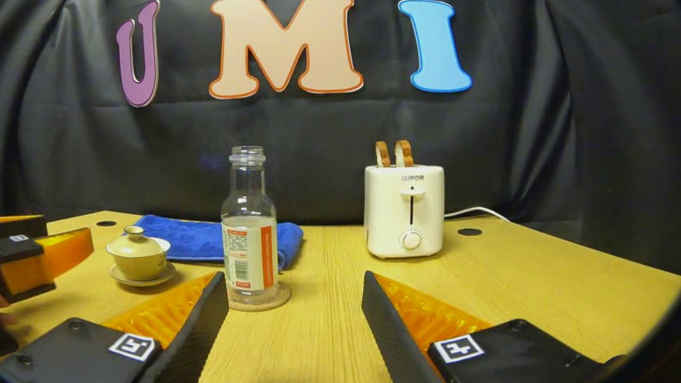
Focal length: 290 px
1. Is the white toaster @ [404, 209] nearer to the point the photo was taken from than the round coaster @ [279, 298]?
No
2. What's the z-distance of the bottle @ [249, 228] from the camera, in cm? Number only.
29.0
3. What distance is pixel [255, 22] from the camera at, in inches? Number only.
22.1
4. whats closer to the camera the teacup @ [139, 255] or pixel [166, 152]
teacup @ [139, 255]
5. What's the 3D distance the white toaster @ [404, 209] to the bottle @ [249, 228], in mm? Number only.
257
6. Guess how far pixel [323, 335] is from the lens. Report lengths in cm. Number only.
26.2
